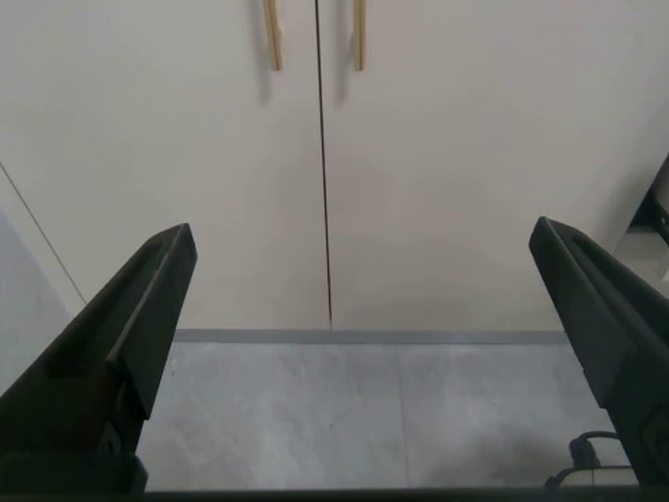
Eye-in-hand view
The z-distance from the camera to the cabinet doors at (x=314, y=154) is 51.1 centimetres.
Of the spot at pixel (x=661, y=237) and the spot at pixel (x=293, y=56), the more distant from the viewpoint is the spot at pixel (x=661, y=237).
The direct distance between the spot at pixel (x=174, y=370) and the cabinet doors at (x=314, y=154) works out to 50.6 centimetres.
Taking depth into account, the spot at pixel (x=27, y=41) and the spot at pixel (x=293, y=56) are 25.9 centimetres apart.
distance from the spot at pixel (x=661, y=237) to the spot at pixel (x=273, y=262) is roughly 51.8 centimetres
